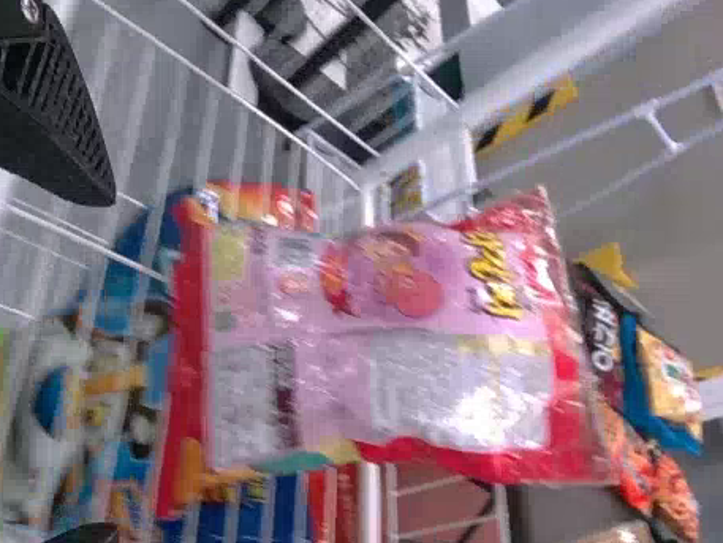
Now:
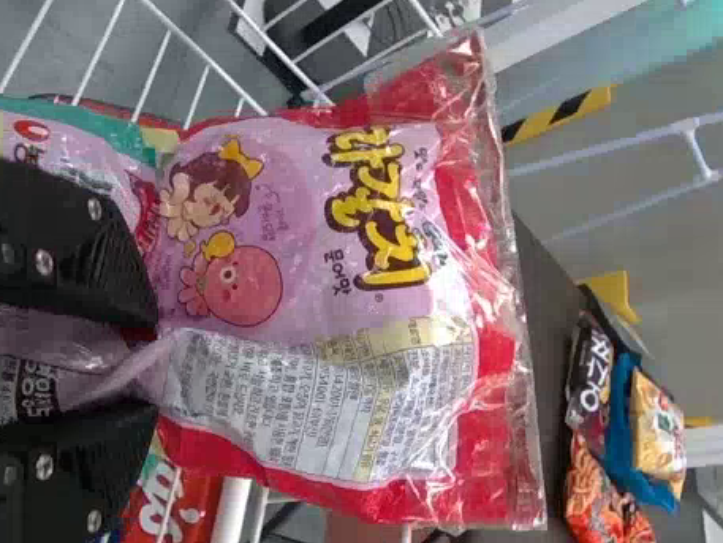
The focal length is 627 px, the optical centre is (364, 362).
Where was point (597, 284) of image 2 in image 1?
[592, 259]
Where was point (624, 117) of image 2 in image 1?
[591, 108]
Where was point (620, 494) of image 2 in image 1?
[645, 440]
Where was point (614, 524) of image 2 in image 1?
[643, 466]
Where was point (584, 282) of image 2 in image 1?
[581, 260]
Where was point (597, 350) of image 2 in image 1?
[601, 316]
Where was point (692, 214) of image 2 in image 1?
[666, 184]
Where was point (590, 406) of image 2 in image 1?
[604, 365]
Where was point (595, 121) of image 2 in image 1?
[564, 115]
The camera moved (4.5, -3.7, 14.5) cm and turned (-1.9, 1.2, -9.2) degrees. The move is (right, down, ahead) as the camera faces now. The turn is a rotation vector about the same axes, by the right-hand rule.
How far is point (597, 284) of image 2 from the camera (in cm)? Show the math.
In image 1: (592, 259)
Lens distortion: small
Corrected for the turn = (592, 259) rotated by (1.9, -1.2, 9.2) degrees = (594, 275)
Shift in y = 275 - 284 = -9 px, too small to triangulate
Depth: about 140.8 cm
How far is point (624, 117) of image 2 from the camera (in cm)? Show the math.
In image 1: (591, 108)
Lens distortion: small
Corrected for the turn = (591, 108) rotated by (1.9, -1.2, 9.2) degrees = (619, 125)
Shift in y = 125 - 117 = 8 px, too small to triangulate
Depth: about 159.9 cm
